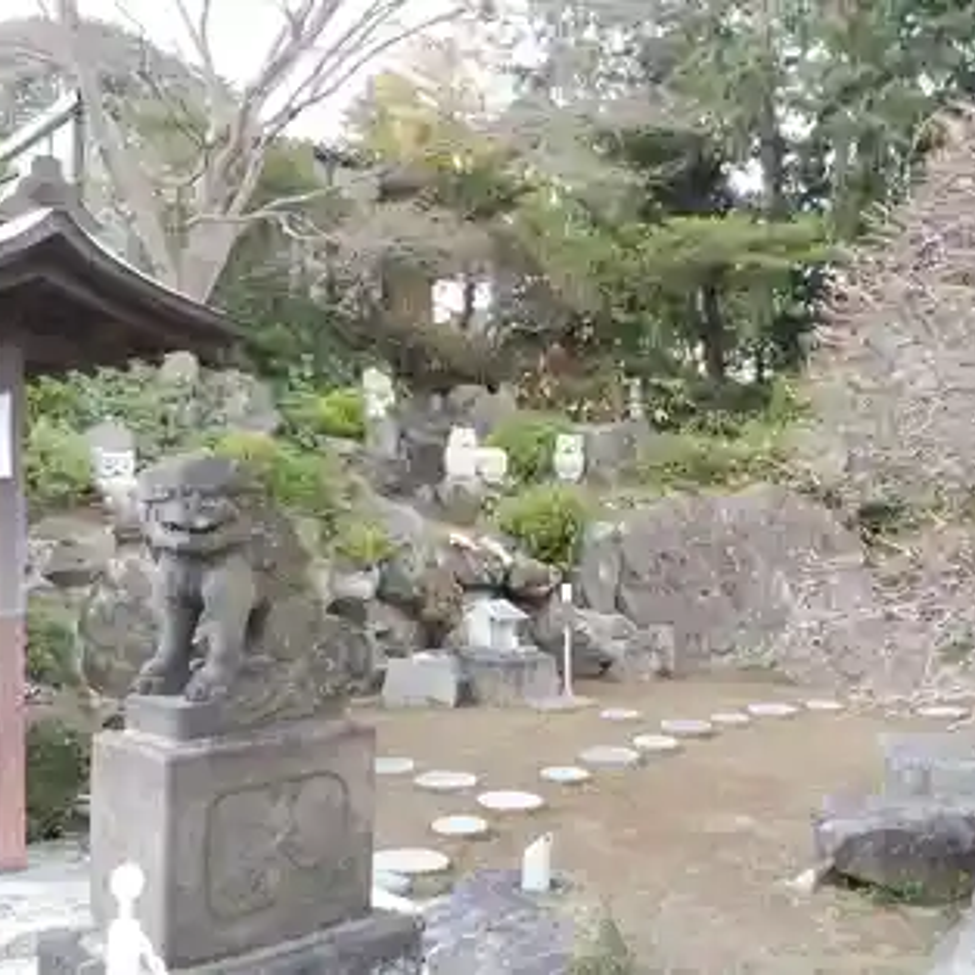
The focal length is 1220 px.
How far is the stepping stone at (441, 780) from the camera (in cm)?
738.7
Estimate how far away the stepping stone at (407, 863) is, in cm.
575.8
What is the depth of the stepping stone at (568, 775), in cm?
759.2
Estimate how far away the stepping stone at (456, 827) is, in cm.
641.0
